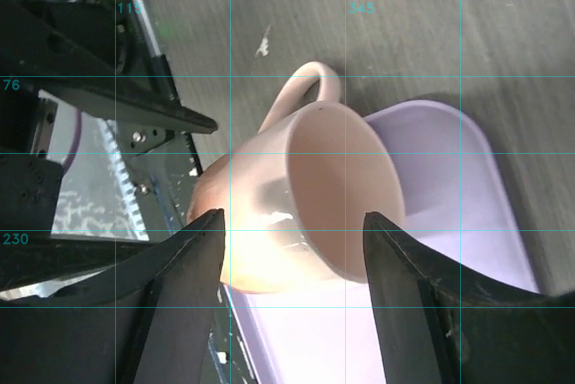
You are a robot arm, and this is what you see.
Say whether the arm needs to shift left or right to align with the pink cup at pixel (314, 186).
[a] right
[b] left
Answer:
[a]
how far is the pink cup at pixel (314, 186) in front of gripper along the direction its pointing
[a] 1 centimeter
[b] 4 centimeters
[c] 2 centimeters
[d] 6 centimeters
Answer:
[b]
